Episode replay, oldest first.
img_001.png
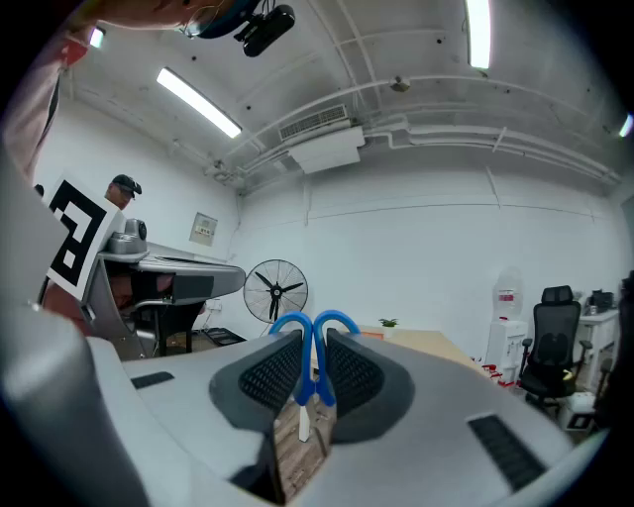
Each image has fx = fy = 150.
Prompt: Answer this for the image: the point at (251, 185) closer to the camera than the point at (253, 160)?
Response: No.

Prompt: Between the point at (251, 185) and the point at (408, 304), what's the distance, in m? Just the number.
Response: 3.3

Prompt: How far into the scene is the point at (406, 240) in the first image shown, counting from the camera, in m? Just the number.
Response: 1.5

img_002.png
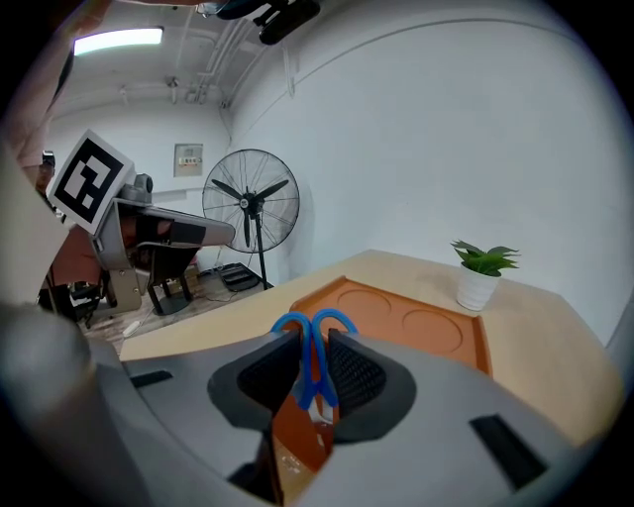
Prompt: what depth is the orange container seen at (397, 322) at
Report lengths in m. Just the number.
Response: 0.2

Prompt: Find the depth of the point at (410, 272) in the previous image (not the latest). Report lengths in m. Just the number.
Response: 1.4

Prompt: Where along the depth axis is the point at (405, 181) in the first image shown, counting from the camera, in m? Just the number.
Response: 1.6

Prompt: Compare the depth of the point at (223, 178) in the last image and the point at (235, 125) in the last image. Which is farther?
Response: point at (235, 125) in the last image

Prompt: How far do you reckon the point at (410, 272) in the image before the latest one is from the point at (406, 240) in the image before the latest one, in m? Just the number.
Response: 0.4

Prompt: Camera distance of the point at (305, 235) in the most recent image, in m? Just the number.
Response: 1.1

